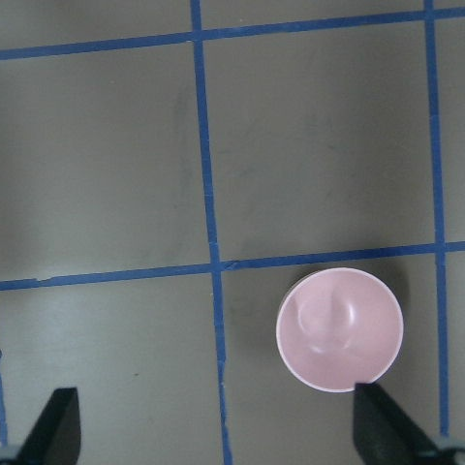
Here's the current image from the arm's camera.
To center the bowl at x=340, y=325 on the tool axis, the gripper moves 155 millimetres to the right and 71 millimetres down.
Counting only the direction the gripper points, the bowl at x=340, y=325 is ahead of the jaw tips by 311 millimetres.
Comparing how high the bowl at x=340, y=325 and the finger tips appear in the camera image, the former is higher.
